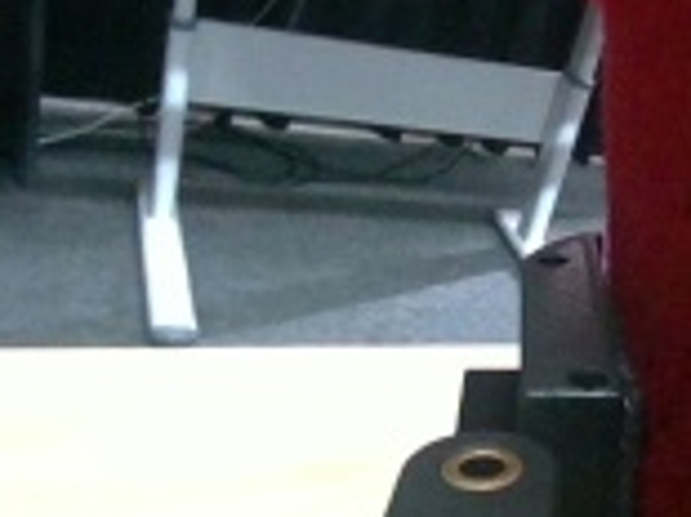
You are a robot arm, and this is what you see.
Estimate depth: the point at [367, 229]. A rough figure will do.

About 191 cm.

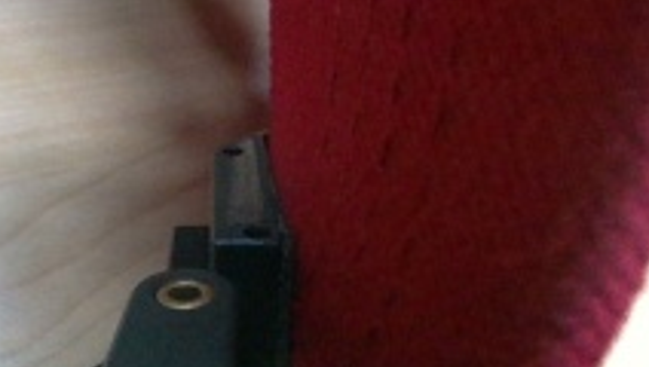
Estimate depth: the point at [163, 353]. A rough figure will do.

About 6 cm.

